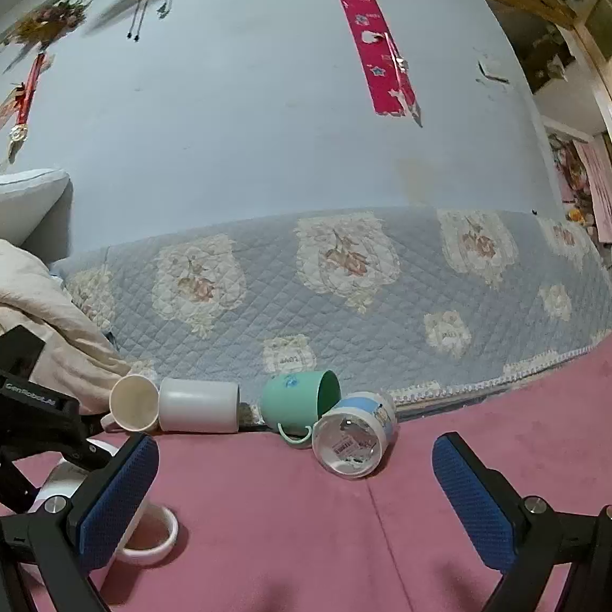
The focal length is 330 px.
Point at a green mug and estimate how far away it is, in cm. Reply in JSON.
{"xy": [295, 401], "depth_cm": 40.6}
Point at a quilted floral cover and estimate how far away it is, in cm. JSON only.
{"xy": [429, 307], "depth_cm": 56.9}
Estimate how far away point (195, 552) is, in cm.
19.7
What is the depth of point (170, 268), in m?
0.62
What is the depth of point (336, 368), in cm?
54.8
